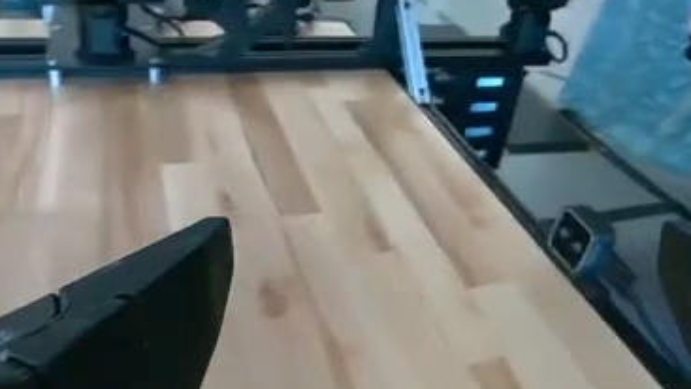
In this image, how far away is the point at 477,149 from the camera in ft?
3.23

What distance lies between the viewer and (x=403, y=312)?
1.565ft

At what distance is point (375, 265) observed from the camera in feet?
1.70

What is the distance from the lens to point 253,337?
0.45m

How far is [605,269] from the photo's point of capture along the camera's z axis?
496 mm

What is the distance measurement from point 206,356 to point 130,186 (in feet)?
1.66

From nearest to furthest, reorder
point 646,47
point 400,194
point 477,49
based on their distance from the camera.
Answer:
1. point 400,194
2. point 477,49
3. point 646,47

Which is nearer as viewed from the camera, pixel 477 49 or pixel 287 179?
pixel 287 179

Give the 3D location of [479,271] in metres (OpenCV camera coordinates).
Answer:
(0.116, 0.066, 0.525)

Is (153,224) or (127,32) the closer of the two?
(153,224)

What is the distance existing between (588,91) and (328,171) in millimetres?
2631

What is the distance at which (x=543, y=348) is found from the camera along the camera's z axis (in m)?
0.46

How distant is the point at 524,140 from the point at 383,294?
2.25 meters

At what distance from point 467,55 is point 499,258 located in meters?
0.45

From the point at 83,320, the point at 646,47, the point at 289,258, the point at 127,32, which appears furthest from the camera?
the point at 646,47

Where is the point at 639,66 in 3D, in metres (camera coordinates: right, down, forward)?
(1.315, -0.571, 2.596)

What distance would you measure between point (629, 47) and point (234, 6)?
2.63 meters

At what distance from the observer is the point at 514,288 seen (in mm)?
511

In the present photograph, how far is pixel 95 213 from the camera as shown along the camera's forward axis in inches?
21.30

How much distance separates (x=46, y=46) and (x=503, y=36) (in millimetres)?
657

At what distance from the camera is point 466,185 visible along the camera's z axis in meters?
0.64

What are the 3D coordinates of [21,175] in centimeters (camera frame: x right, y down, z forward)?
(-29.1, -1.8, 57.3)

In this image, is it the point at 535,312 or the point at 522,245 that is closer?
the point at 535,312
